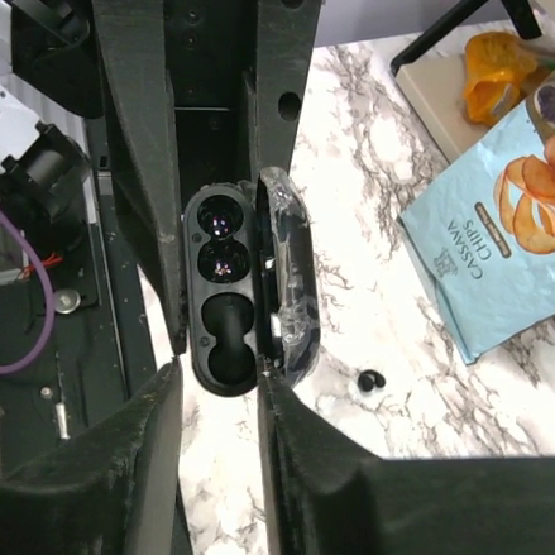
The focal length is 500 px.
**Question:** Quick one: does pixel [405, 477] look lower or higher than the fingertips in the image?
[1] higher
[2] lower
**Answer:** [2]

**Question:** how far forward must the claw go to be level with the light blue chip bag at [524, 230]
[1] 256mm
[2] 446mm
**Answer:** [1]

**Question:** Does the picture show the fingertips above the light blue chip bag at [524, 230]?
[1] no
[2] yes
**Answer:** [1]

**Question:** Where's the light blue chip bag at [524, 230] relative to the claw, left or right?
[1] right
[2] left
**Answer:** [1]

